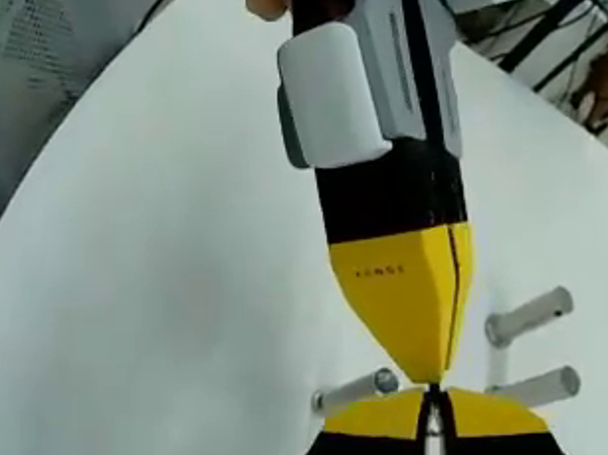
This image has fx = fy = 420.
From the camera, how far is pixel <595, 270>?
~363 millimeters
Checking: how far is pixel <478, 341> from my camera right now?
~263 millimeters
Distance of pixel <381, 115> from the lens?
~83 millimeters
Measure pixel <282, 246> to pixel <595, 270>, straight line.
~337 millimeters
How far does pixel <282, 246> lie from the point of view of this shot?
~247 millimeters
